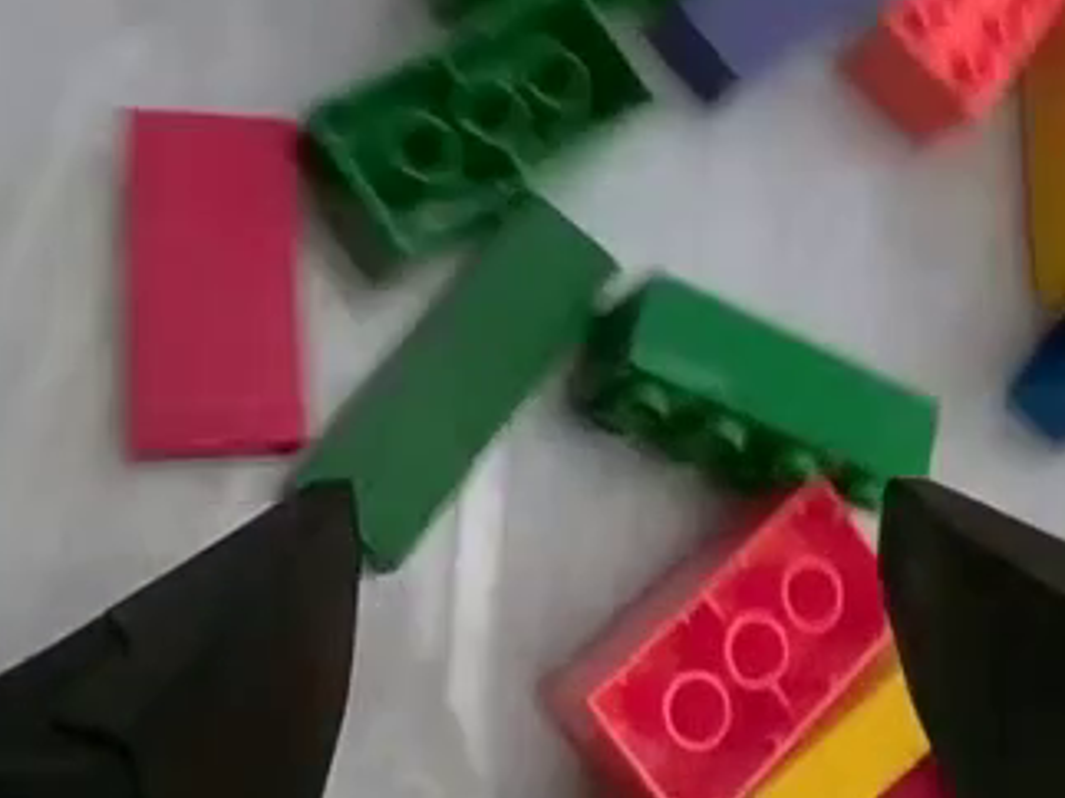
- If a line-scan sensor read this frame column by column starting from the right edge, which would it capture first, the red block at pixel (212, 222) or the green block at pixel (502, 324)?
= the green block
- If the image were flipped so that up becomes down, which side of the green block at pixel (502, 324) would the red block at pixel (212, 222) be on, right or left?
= left
